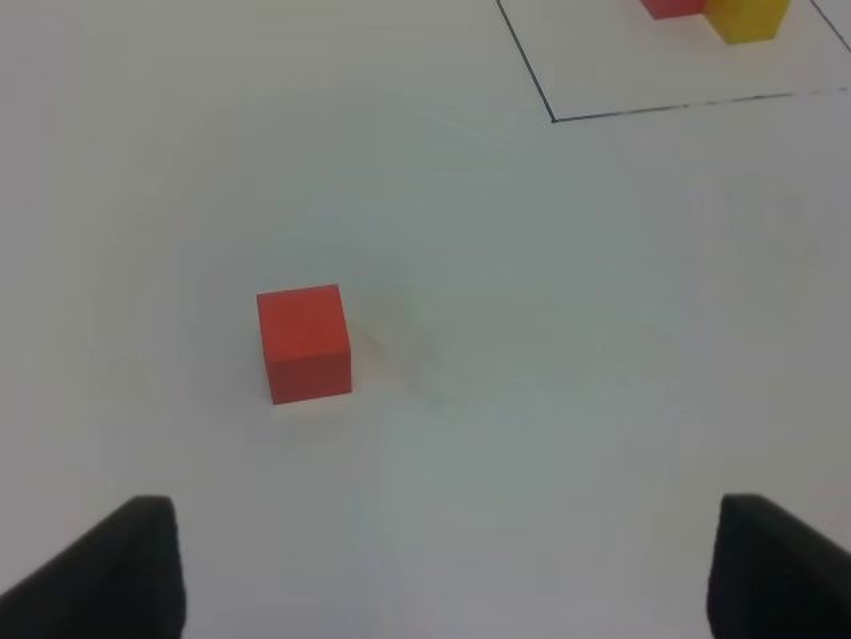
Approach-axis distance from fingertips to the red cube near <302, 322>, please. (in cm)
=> 24.0 cm.
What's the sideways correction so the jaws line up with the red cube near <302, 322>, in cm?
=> 6.2 cm left.
